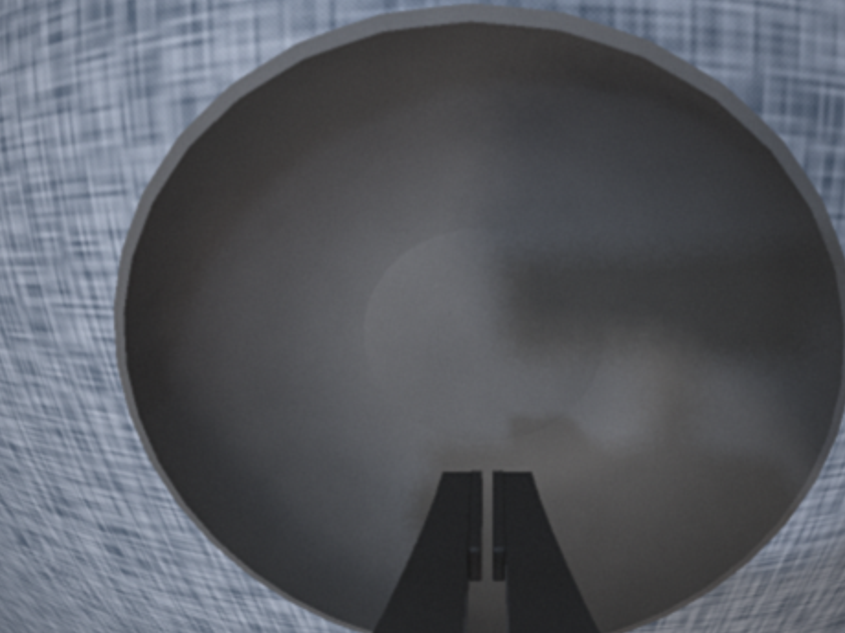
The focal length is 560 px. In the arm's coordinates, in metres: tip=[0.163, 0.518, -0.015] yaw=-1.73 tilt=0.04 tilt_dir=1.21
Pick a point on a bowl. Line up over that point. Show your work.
Bowl: pixel (484, 312)
Where the gripper would land: (494, 354)
Offset right in the image ≈ -0.003 m
Offset up in the image ≈ 0.013 m
Image right, in the arm's axes = (cos(yaw), sin(yaw)) = (cos(-1.73), sin(-1.73)) = (-0.159, -0.987)
Image up, in the arm's axes = (-sin(yaw), cos(yaw)) = (0.987, -0.159)
Move = offset right × image right + offset up × image up = -0.003 × (-0.159, -0.987) + 0.013 × (0.987, -0.159) = (0.013, 0.001) m
Target = tip + move = (0.163, 0.518) + (0.013, 0.001) = (0.176, 0.519) m
Length of the move = √(0.013² + 0.001²) = 0.013 m
Lined up already (within 0.02 m)? 0.013 < 0.02, so yes
